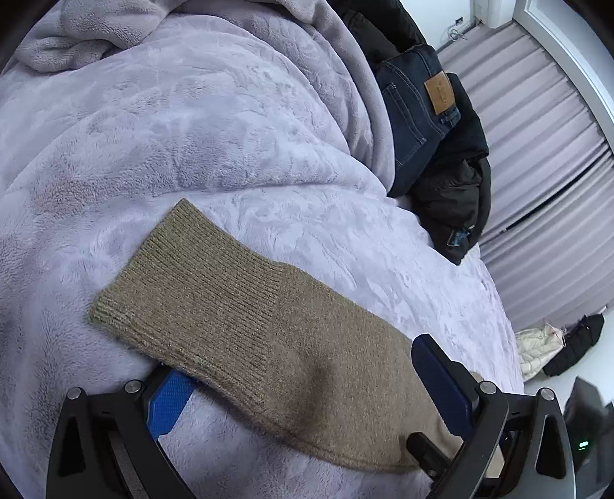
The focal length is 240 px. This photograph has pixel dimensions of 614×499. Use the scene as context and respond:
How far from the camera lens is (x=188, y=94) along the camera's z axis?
0.114 metres

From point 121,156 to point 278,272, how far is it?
110mm

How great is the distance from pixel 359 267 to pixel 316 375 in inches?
4.45

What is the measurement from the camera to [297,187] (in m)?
0.210

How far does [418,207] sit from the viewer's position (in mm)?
513

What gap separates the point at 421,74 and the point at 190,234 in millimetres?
442

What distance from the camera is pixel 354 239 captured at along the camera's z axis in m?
0.234

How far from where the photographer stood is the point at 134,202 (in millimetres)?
99

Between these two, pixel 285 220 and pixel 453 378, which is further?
pixel 285 220

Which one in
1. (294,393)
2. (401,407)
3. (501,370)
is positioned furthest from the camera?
(501,370)

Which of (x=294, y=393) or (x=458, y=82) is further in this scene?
(x=458, y=82)

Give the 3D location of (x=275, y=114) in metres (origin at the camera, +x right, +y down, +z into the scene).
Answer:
(-0.025, -0.109, 0.175)

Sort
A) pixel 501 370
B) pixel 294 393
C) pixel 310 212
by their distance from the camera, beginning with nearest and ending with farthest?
pixel 294 393 < pixel 310 212 < pixel 501 370

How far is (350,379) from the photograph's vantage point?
0.433ft

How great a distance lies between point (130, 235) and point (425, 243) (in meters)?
0.524

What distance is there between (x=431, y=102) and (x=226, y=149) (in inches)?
16.47

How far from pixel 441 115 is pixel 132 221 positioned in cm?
52.0

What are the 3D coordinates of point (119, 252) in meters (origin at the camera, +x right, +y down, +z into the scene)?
(-0.082, 0.000, 0.084)

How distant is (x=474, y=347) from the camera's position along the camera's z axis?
383mm

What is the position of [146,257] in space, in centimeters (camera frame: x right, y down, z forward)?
(-7.2, 0.2, 9.2)

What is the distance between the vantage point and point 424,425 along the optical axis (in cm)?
14.9

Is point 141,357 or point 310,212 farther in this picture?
point 310,212

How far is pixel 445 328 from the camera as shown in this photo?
1.062 feet
